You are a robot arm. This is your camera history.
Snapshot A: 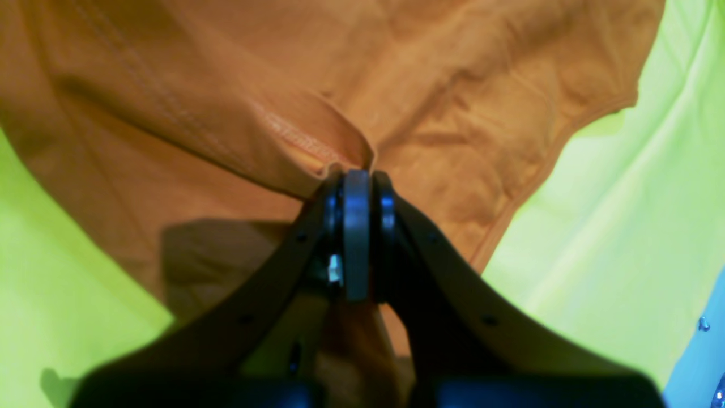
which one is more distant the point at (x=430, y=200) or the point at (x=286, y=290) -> The point at (x=430, y=200) is deeper.
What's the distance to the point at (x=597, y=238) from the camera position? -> Maybe 0.224 m.
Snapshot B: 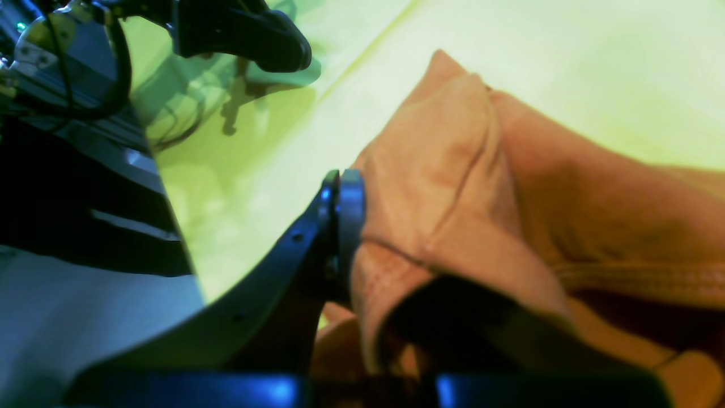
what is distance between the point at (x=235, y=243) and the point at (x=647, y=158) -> ~0.263 m
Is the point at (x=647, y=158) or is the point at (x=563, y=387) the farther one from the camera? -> I think the point at (x=647, y=158).
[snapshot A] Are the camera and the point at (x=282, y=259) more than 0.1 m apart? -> nope
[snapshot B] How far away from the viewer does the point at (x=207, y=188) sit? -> The camera is 0.263 m from the point at (x=207, y=188).
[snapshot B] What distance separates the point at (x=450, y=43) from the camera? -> That's 0.231 m.
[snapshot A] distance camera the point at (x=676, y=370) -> Its depth is about 0.291 m.
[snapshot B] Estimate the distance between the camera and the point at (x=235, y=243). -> The camera is 0.234 m from the point at (x=235, y=243).
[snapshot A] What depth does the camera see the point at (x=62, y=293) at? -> The depth is 0.107 m.
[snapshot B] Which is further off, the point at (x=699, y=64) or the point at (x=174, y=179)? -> the point at (x=174, y=179)
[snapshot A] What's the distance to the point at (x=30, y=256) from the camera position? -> Roughly 0.102 m.
